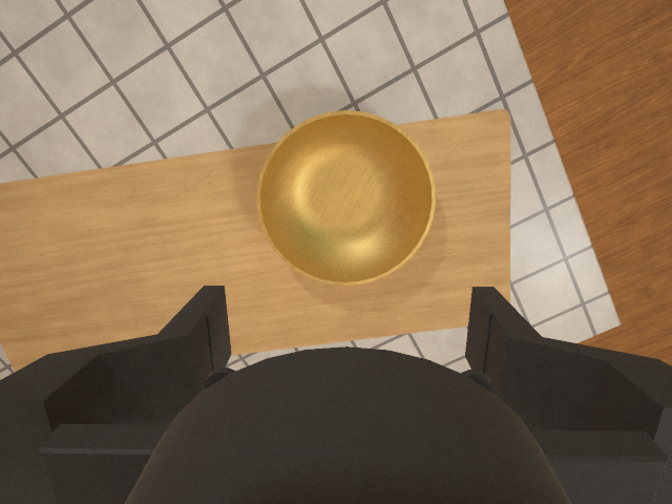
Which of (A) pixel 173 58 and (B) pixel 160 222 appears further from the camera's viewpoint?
(B) pixel 160 222

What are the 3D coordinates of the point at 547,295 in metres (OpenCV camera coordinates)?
(0.213, 0.044, 0.433)

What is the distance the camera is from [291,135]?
0.34 m

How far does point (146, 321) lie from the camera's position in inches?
17.39

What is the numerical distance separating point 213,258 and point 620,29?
1.18 m

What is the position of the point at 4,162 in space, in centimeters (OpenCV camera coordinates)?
(-29.6, -8.0, 38.5)

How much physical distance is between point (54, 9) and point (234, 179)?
18.9 cm

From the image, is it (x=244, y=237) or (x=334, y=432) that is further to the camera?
(x=244, y=237)

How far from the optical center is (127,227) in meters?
0.41

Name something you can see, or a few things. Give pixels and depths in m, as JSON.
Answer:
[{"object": "bowl", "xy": [345, 197], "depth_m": 0.392}]

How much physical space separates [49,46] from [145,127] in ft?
0.31

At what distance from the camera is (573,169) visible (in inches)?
46.50

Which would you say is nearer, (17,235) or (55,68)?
(55,68)

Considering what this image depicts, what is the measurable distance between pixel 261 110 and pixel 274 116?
0.038ft

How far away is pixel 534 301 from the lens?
436 mm

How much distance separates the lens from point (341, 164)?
381mm

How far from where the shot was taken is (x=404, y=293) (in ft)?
1.41

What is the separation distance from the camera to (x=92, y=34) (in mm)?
349
